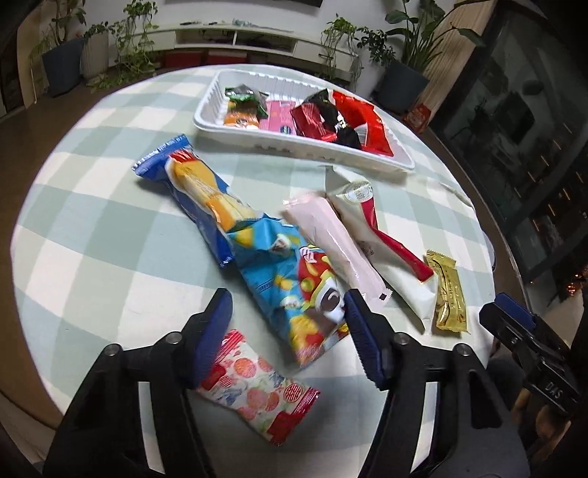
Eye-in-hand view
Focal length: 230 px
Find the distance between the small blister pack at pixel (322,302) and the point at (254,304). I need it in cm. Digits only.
Small blister pack not visible.
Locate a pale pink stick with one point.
(332,243)
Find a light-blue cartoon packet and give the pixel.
(294,291)
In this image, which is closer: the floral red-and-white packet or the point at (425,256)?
floral red-and-white packet
